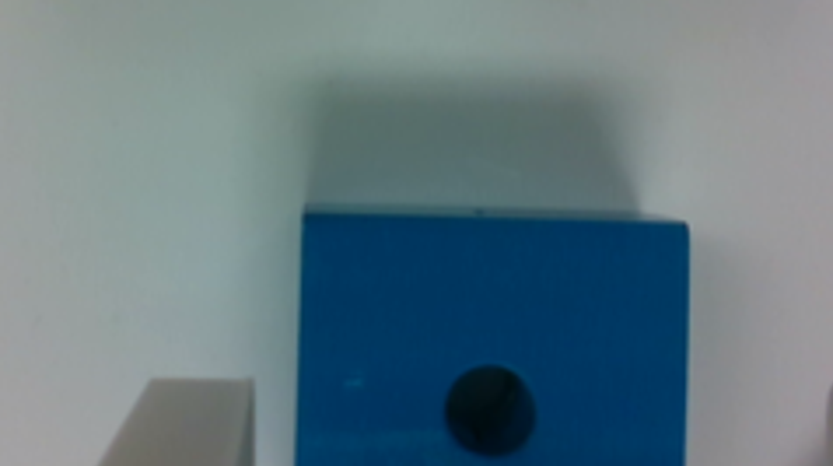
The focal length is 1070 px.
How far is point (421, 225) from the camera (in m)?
0.193
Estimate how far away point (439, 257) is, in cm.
19.3
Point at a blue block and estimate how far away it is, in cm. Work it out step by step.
Position in the image: (575, 306)
Opposite edges: (297, 379), (682, 386)
Apparent span = √((682 - 297)² + (386 - 379)²) = 385 px
Actual span ≈ 6.9 cm
Distance from the camera = focal length · actual span / apparent span = 1070 · 6.9 / 385 = 19.2 cm
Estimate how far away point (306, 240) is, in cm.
19.3
